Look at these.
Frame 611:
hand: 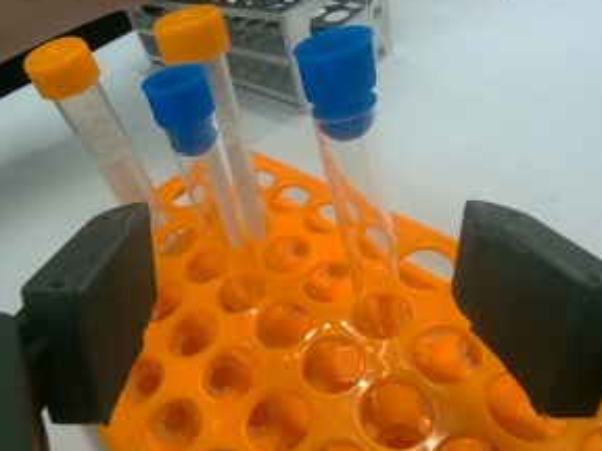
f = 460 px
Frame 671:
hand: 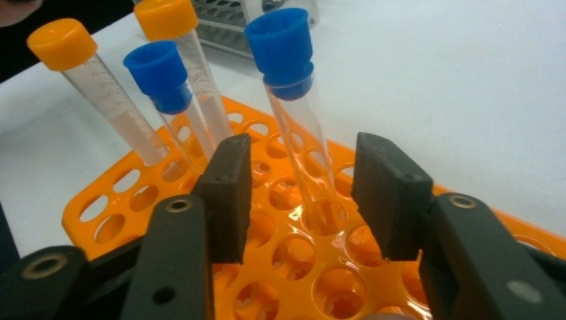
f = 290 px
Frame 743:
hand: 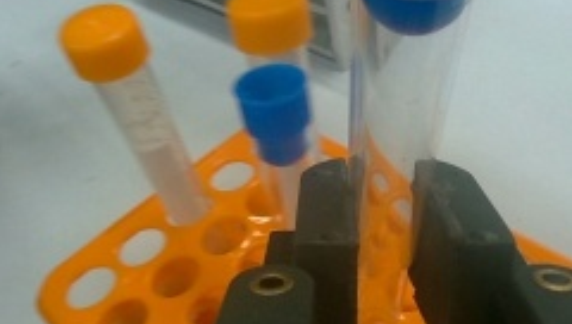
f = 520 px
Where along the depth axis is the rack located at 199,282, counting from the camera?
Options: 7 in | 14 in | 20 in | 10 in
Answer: 7 in
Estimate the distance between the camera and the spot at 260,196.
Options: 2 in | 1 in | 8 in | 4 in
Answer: 8 in
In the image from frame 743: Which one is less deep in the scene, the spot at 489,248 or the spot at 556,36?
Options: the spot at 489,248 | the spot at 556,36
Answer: the spot at 489,248
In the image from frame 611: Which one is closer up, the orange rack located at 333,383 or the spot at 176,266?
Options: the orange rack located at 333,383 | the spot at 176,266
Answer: the orange rack located at 333,383
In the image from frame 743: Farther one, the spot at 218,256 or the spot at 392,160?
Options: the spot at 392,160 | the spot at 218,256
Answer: the spot at 218,256
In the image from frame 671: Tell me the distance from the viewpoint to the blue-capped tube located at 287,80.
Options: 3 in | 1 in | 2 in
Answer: 3 in
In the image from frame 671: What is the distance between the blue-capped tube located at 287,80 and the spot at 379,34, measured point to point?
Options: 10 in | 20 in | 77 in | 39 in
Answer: 10 in
